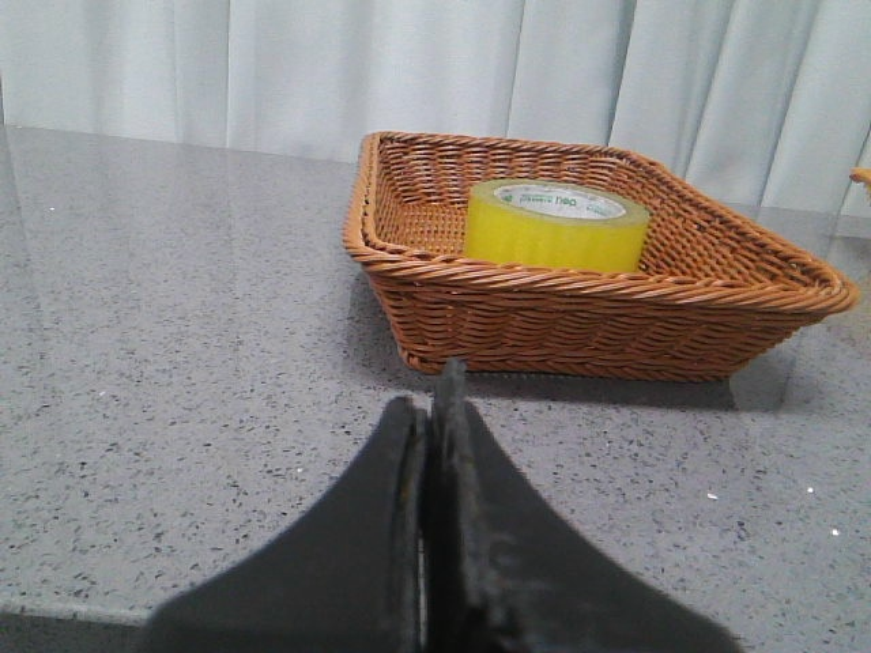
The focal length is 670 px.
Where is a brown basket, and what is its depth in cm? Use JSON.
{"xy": [587, 293], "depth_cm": 28.1}
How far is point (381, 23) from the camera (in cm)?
71.5
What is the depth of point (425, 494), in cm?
10.4
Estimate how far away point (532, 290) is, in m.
0.28
